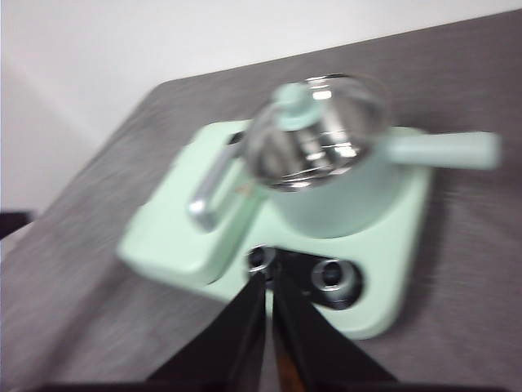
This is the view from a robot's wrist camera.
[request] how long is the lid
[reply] 5.8 inches
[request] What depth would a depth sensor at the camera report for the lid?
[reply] 13.9 inches
